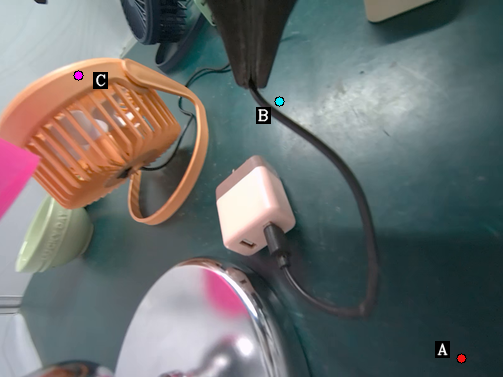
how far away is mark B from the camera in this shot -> That's 0.175 meters.
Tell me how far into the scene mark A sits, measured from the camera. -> 0.074 meters.
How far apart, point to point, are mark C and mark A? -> That's roughly 0.243 meters.
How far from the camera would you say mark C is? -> About 0.145 meters.
